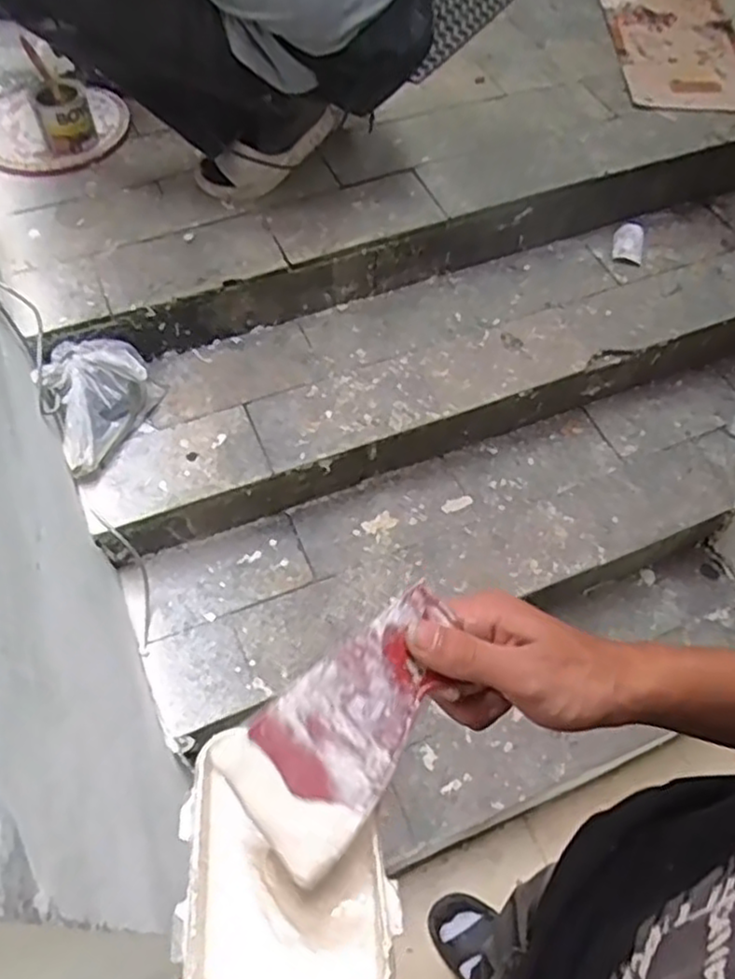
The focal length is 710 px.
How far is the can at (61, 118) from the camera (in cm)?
127.8
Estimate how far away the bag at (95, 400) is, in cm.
111.9
